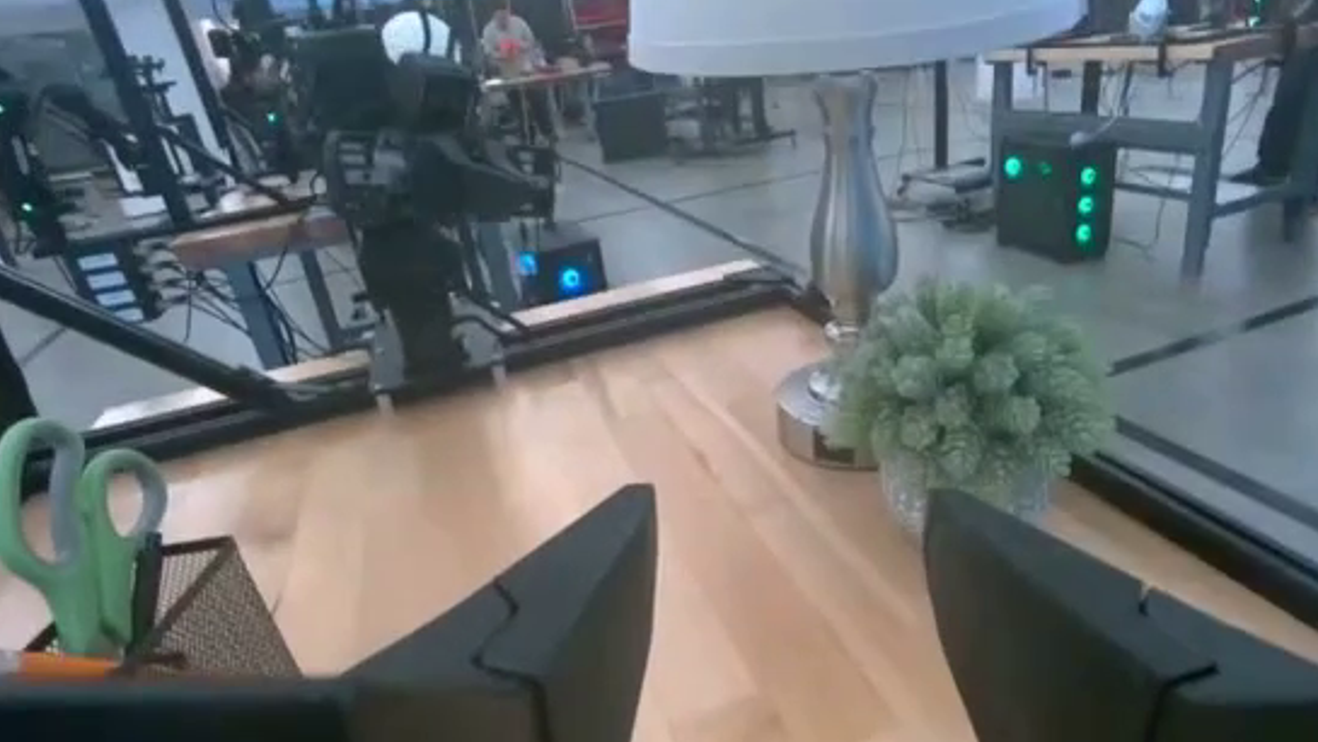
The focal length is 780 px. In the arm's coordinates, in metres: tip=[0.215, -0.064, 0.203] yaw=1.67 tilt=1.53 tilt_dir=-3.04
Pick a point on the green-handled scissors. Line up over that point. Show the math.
Green-handled scissors: at (81, 578)
Going straight down, the gripper lands: below the image
Error right in the image: about -0.301 m
Error up in the image: about 0.183 m
Image right, in the arm's axes = (cos(yaw), sin(yaw)) = (cos(1.67), sin(1.67)) = (-0.099, 0.995)
Image up, in the arm's axes = (-sin(yaw), cos(yaw)) = (-0.995, -0.099)
Move = error right * image right + error up * image up = -0.301 * (-0.099, 0.995) + 0.183 * (-0.995, -0.099) = (-0.152, -0.318) m
New position = tip + move = (0.215, -0.064) + (-0.152, -0.318) = (0.063, -0.382) m
Length of the move = sqrt((-0.152)^2 + (-0.318)^2) = 0.352 m
Lined up before moving (within 0.02 m)? 0.352 >= 0.02, so no
